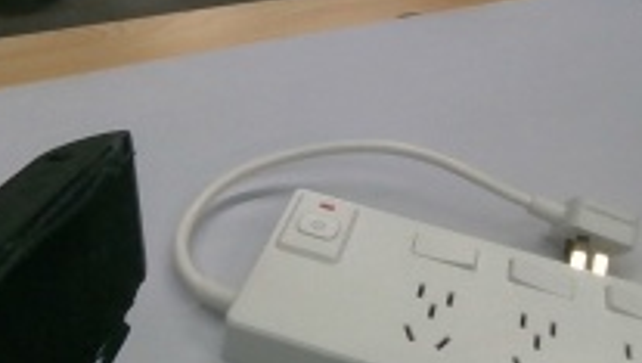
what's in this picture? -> a white power strip with its cord looped around to its plug lies on a pale grey surface, with a dark object at the left edge and a strip of wood at the top.
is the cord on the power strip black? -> no, the cord is white.
The spot at pixel <590, 224> is how far from the camera? (Unit: centimetres) -> 32.1
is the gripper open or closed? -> i can't tell, since only one dark piece shows at the left edge and no second finger is in view.
Which is nearer to the camera, would you say: the spot at pixel <255, 156> or the spot at pixel <550, 330>? -> spot at pixel <550, 330>
